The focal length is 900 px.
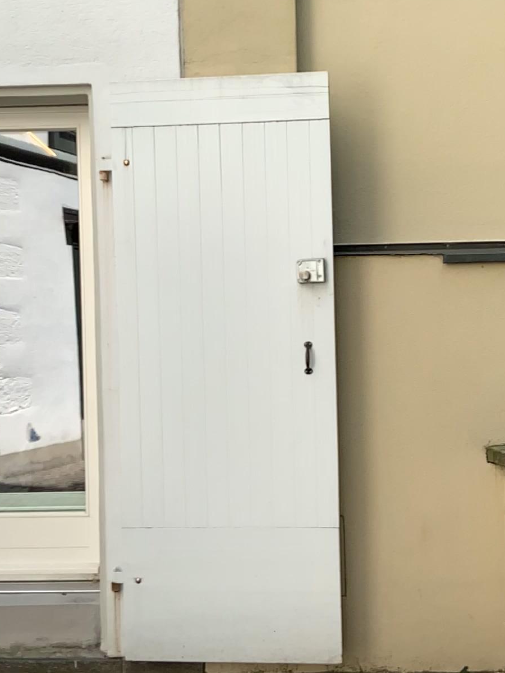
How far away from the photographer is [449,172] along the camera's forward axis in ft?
10.9

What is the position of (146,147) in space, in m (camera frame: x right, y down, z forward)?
(-0.37, -0.66, 3.14)

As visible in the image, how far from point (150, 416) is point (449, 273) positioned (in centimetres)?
119

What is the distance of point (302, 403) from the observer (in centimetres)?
310

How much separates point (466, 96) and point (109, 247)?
4.74 ft

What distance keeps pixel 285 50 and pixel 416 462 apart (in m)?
1.57

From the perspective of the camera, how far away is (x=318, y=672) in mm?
3181

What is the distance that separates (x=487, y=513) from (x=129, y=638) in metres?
1.37

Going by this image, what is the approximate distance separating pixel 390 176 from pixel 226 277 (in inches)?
29.8

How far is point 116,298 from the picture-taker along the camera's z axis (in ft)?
10.5

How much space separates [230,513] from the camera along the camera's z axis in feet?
10.3

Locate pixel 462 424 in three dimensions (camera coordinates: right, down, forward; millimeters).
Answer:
(768, 323, 3248)

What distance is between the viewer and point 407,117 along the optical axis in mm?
3325

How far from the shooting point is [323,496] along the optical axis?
3.10 meters

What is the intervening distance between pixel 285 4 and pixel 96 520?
2037 mm

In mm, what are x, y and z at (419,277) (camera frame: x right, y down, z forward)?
(613, -216, 3240)

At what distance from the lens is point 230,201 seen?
3110mm

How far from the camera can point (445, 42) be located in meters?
3.31
